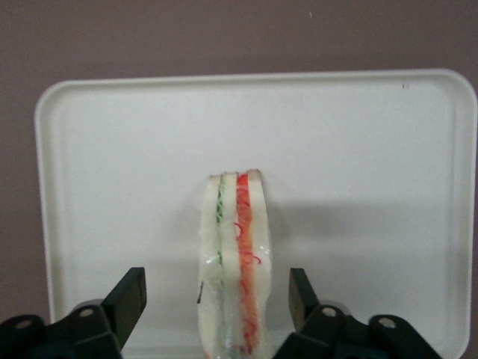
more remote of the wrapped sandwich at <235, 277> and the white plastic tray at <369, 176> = the white plastic tray
